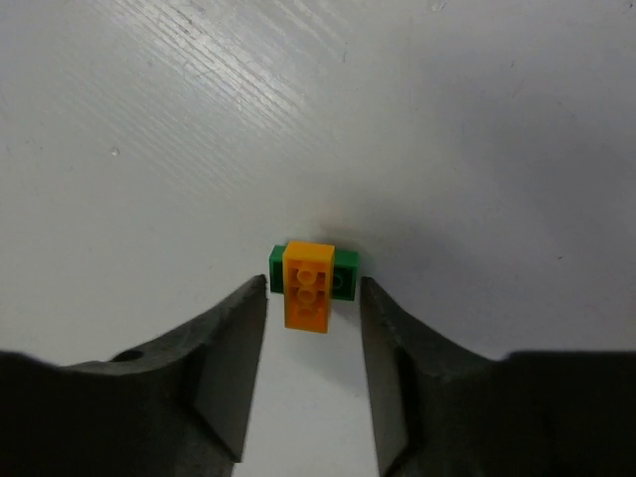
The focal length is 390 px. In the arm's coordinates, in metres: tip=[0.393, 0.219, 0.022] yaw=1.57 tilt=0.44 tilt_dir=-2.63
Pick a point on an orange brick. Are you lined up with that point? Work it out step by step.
Orange brick: at (308, 262)
Spot straight below the gripper: (311, 284)
Gap right in the picture ≈ 0.001 m
Gap up in the picture ≈ 0.015 m
Picture right, in the arm's axes = (cos(yaw), sin(yaw)) = (cos(1.57), sin(1.57)) = (0.001, 1.000)
Picture up, in the arm's axes = (-sin(yaw), cos(yaw)) = (-1.000, 0.001)
Move = gap right × picture right + gap up × picture up = 0.001 × (0.001, 1.000) + 0.015 × (-1.000, 0.001) = (-0.015, 0.001) m
New position = tip + move = (0.393, 0.219) + (-0.015, 0.001) = (0.378, 0.220) m
Distance to move = √((-0.015)² + 0.001²) = 0.015 m
Lined up (within 0.02 m)? 0.015 < 0.02, so yes
